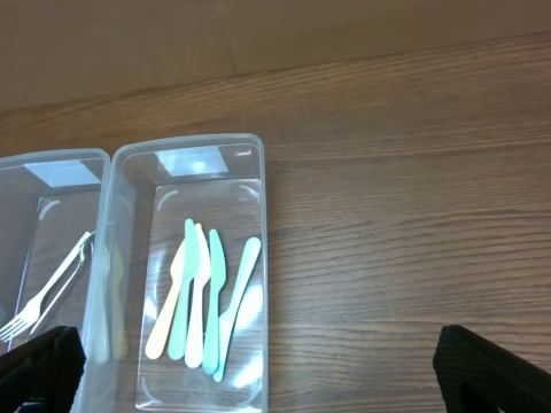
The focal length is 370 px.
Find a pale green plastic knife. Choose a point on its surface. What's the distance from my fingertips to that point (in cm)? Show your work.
Where the fingertips would meet: pixel (252, 341), depth ≈ 9.5 cm
Pale green plastic knife: pixel (179, 328), depth ≈ 45.5 cm
Forward = object depth - fingertip depth = 45.5 - 9.5 = 36.0 cm
Right of the fingertips ≈ -9.0 cm
Down from the fingertips ≈ 11.6 cm
Straight-line distance = √(forward² + right² + down²) = √(36.0² + (-9.0)² + 11.6²) = 38.9 cm
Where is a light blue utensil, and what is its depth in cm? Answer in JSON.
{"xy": [253, 246], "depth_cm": 47.5}
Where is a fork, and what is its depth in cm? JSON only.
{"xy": [29, 316], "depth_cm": 49.7}
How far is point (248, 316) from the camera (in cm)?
45.1
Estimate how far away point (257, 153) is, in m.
0.444
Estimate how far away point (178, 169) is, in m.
0.499
